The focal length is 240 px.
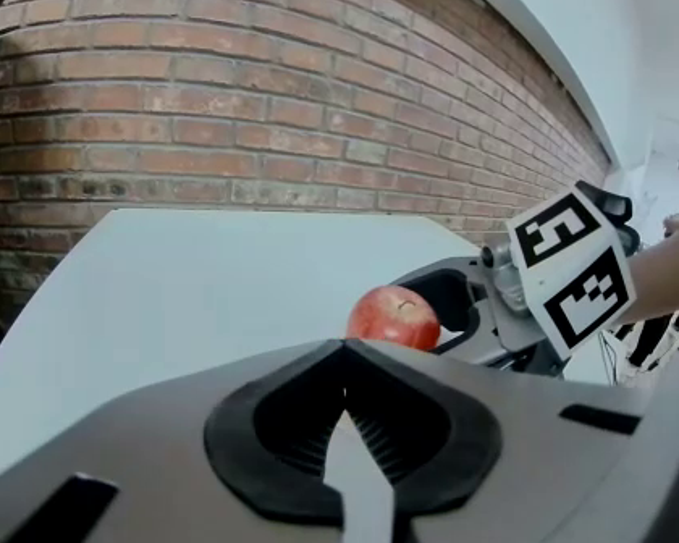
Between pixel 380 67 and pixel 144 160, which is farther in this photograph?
pixel 380 67

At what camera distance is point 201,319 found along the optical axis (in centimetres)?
24.3

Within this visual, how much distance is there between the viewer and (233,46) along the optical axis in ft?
1.020

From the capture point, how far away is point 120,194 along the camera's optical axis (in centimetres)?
37.5

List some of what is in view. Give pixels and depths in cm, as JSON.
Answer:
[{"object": "apple", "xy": [392, 317], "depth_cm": 18.2}]

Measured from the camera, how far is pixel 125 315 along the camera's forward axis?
20.9 cm

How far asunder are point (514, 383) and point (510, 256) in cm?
11.8

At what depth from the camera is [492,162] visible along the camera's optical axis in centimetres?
73.9

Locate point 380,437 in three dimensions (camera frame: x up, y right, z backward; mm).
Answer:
(-66, 16, -90)

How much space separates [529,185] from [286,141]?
1.129m

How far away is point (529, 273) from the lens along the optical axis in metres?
0.125

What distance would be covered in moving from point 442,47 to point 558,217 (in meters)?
0.641

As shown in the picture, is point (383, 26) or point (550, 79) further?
point (550, 79)

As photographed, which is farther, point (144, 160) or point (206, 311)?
point (144, 160)

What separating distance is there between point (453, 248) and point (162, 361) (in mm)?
583

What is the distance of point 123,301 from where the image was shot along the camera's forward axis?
22.3 centimetres

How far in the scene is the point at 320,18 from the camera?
1.081ft

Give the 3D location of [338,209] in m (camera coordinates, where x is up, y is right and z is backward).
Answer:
(0.155, -0.002, -0.595)
